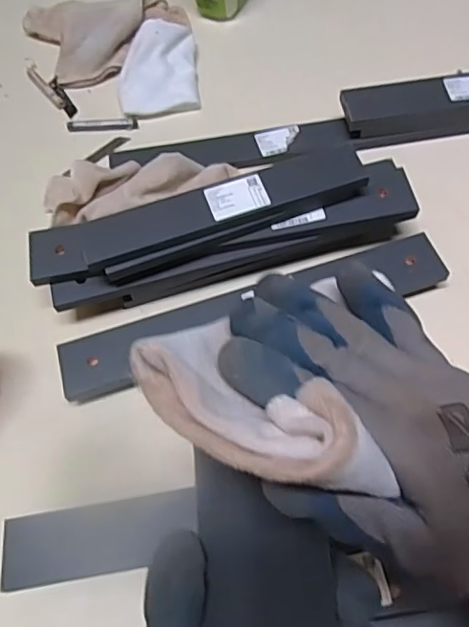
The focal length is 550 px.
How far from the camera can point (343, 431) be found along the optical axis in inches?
7.35

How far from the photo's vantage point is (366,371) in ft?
0.792

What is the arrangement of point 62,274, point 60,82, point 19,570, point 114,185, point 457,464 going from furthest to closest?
point 60,82 → point 114,185 → point 62,274 → point 19,570 → point 457,464

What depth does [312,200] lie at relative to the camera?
0.580 meters

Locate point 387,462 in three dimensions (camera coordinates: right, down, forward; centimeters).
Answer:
(6.0, 5.8, 21.6)

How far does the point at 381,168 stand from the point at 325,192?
10.6 centimetres

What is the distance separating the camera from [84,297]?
0.600 metres

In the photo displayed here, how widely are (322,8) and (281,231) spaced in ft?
1.813

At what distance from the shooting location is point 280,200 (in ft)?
1.855

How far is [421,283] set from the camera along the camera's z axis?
611 mm

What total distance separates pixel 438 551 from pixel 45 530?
16.82 inches

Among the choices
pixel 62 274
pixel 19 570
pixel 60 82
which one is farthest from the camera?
pixel 60 82

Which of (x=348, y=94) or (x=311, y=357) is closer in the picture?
(x=311, y=357)

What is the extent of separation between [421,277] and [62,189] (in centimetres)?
45.2

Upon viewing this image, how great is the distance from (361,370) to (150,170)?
508 mm

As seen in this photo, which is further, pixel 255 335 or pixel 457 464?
pixel 255 335

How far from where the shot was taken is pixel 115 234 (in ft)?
2.052

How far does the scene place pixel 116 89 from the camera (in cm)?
80.8

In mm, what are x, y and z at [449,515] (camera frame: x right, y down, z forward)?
(84, 78, 216)

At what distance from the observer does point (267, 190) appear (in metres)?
0.568

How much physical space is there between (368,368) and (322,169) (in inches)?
15.03

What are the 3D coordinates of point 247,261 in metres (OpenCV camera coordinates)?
(0.016, -0.060, 0.632)

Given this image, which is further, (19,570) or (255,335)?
(19,570)
